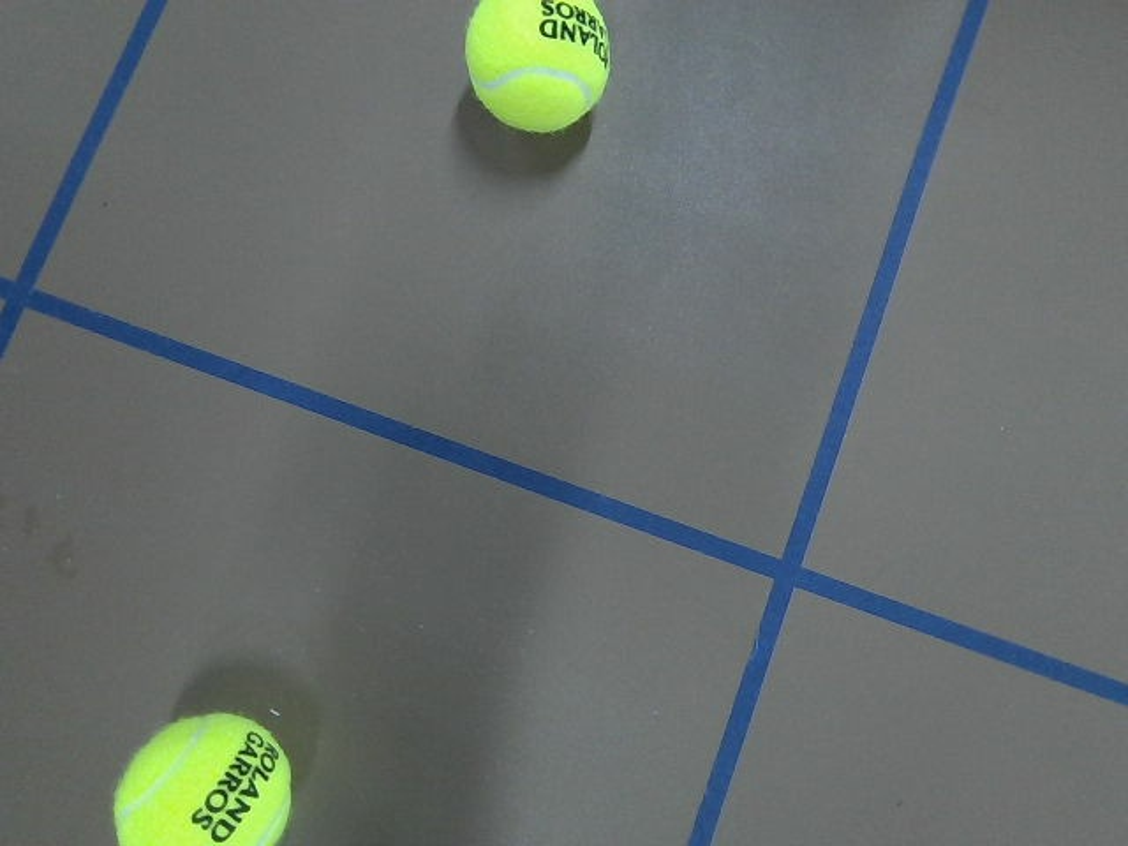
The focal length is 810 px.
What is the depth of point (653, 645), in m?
0.387
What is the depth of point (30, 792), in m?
0.375
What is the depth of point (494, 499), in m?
0.394
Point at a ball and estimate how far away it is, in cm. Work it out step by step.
Pixel: (538, 53)
Opposite edges: (467, 66), (608, 66)
Apparent size = 608 - 467 = 141 px
True size ≈ 6.4 cm
Distance = focal length · true size / apparent size = 810 · 6.4 / 141 = 36.8 cm
